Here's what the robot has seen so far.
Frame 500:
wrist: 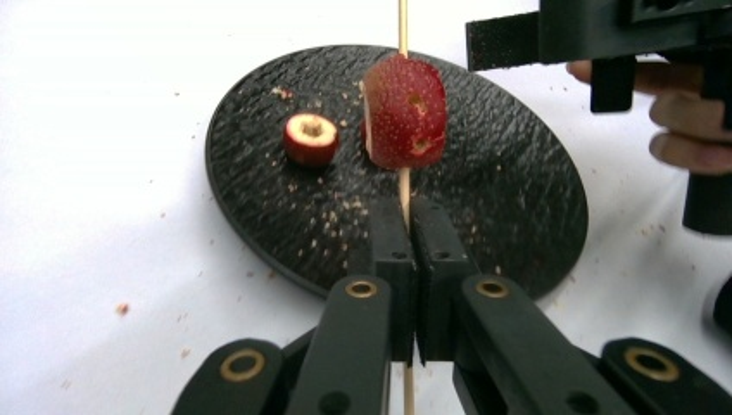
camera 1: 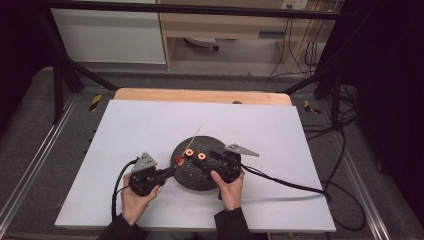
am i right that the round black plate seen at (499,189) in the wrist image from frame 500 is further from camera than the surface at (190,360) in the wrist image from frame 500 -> Yep.
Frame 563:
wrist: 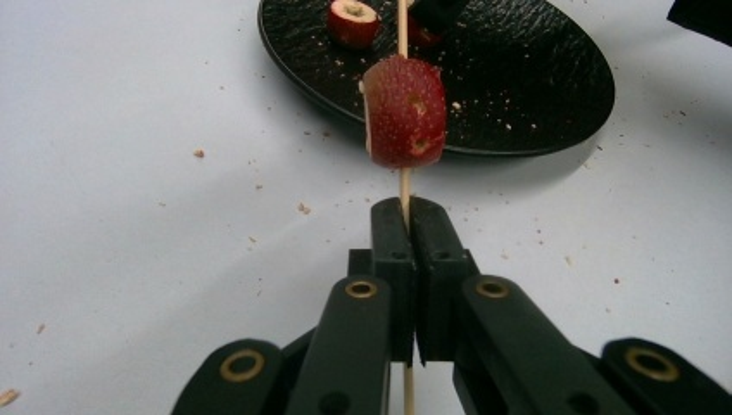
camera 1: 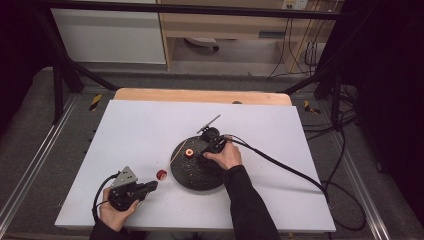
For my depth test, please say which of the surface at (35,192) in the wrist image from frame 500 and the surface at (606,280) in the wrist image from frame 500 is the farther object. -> surface at (606,280) in the wrist image from frame 500
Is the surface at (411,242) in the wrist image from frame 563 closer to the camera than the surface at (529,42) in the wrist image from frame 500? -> Yep.
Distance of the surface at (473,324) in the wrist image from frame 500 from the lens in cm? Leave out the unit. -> 6.1
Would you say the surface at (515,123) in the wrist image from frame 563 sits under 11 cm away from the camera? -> Nope.
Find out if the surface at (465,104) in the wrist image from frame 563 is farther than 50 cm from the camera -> Nope.
